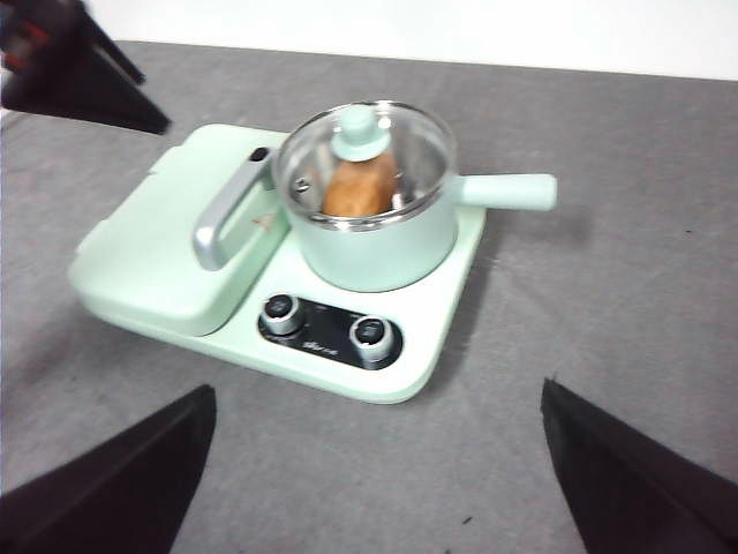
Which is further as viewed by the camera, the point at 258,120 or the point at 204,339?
the point at 258,120

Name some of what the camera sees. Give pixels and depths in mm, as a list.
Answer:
- lid (411,150): 477 mm

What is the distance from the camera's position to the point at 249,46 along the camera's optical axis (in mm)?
914

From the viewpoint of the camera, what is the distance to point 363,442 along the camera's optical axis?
43.3 centimetres

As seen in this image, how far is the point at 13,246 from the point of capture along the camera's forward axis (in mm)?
650

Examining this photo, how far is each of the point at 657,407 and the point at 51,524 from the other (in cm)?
44.9

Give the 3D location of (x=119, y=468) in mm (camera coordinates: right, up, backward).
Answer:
(-42, -31, -85)

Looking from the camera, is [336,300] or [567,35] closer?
[336,300]

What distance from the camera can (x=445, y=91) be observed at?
29.52 inches

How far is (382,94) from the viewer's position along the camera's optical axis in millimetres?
766

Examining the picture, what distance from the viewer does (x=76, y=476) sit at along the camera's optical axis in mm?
82

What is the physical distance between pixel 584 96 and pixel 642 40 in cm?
10.4

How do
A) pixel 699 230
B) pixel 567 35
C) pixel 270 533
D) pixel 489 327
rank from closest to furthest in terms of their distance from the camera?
1. pixel 270 533
2. pixel 489 327
3. pixel 699 230
4. pixel 567 35

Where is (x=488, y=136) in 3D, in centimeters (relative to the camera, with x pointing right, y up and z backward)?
(14.1, 17.8, -67.0)

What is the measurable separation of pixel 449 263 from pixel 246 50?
64.8cm

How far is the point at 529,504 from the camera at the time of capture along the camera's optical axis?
38.8cm

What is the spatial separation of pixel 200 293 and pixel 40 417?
206 millimetres

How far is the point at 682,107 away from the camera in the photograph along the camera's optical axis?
2.149 ft
